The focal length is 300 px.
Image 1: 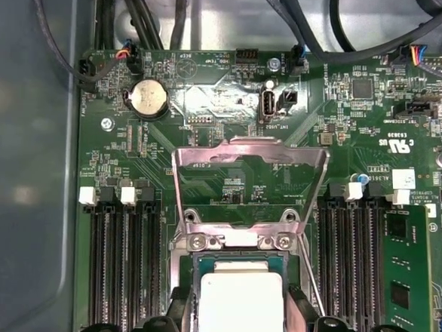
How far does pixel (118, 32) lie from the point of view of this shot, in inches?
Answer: 7.5 inches
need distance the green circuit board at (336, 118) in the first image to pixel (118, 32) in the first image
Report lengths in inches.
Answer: 5.7 inches
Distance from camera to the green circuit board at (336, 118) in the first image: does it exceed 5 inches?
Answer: yes
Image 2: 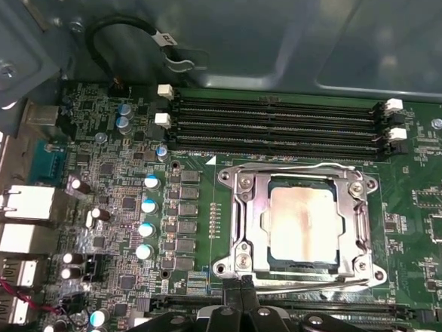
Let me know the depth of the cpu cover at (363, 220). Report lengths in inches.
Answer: 7.1 inches
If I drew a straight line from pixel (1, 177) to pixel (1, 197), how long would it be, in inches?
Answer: 0.4 inches
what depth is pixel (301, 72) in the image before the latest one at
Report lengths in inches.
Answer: 6.9 inches
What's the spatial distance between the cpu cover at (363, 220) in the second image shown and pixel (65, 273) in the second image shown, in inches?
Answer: 6.8 inches
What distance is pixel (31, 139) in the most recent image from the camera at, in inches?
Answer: 6.8 inches
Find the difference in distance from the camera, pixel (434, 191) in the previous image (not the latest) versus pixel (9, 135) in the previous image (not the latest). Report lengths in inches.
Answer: 2.1 inches
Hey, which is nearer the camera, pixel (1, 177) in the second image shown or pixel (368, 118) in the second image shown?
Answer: pixel (1, 177) in the second image shown
